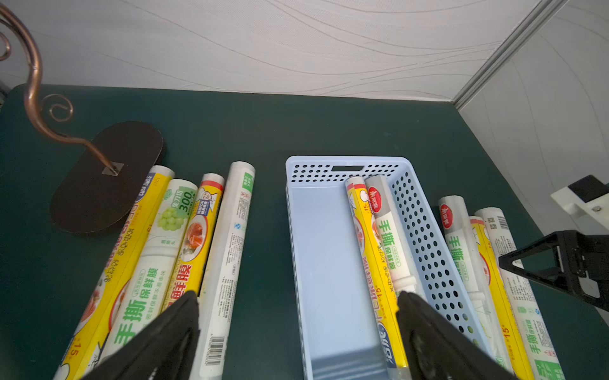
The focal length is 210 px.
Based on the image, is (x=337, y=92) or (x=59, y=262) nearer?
(x=59, y=262)

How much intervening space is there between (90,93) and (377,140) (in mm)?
684

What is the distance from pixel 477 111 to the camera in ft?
2.174

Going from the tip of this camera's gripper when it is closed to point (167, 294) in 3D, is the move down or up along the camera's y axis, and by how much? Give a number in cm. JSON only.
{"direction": "down", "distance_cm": 9.2}

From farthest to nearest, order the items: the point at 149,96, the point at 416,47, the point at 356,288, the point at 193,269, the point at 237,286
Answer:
the point at 416,47 > the point at 149,96 > the point at 356,288 > the point at 237,286 > the point at 193,269

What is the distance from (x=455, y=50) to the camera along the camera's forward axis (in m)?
0.584

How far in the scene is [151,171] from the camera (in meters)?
0.372

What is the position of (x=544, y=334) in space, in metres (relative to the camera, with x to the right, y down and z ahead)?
(0.392, 0.227, 0.344)

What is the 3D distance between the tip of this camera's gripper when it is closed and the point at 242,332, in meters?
0.283

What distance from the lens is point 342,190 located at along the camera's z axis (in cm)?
46.5

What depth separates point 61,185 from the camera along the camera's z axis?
0.353 metres

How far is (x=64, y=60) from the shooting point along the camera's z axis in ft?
1.438

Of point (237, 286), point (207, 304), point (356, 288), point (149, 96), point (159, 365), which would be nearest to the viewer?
point (159, 365)

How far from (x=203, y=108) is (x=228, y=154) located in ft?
0.475

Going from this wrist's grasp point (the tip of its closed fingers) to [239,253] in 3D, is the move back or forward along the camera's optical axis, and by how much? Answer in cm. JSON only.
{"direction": "forward", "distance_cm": 23.7}

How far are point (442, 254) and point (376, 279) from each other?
0.116 m

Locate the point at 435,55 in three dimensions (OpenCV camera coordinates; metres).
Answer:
(0.369, -0.330, 0.586)

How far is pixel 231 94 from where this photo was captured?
0.555 meters

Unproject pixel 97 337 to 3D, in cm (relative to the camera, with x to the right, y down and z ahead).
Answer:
(-24.4, 17.2, 25.5)

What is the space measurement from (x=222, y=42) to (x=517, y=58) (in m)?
0.753

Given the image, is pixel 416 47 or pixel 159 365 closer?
pixel 159 365

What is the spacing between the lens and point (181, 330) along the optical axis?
0.082 metres

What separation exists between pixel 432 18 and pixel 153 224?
0.708 meters

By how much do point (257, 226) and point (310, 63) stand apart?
40.1 cm

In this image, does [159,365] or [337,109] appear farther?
[337,109]

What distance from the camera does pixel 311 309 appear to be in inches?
13.45

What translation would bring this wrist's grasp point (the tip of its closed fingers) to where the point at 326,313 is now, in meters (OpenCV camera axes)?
(0.041, 0.144, 0.248)
